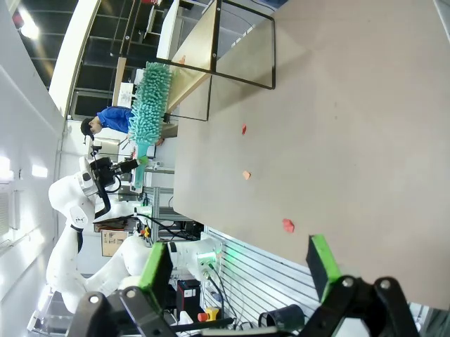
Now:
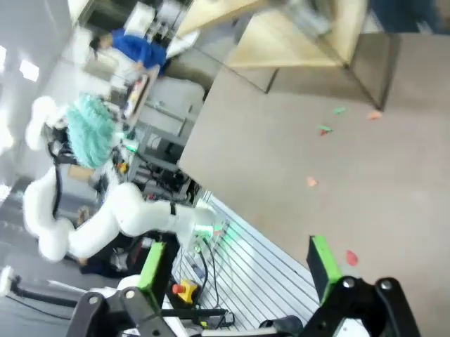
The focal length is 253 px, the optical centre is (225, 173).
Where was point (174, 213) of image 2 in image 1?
[174, 250]
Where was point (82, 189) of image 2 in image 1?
hidden
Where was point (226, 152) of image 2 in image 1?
[196, 182]
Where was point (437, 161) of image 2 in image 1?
[325, 101]
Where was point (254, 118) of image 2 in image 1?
[205, 144]
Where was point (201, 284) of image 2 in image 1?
[221, 306]
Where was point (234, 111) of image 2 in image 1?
[193, 145]
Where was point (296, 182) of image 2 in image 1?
[239, 182]
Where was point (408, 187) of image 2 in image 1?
[311, 139]
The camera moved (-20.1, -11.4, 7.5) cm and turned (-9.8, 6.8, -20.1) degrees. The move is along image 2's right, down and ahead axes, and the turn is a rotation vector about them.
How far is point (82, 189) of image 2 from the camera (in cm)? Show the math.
Match in image 1: hidden, so can't triangulate
Depth ≈ 451.6 cm
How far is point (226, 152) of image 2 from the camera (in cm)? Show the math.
Match in image 1: (196, 182)
Lens distortion: small
With the camera's turn undone = (196, 182) rotated by (9.8, -6.8, 20.1) degrees = (171, 123)
Shift in x = 171 − 226 = -55 px
Pixels from centre = 171 − 225 = -54 px
Depth = (focal length × move right − pixels from centre × move ahead) ÷ shift = (253 × (-20.1) − (-54) × 7.5) ÷ (-55) = (-5085.3 − (-405)) ÷ (-55) = -4680.3 ÷ (-55) = 85.1 cm
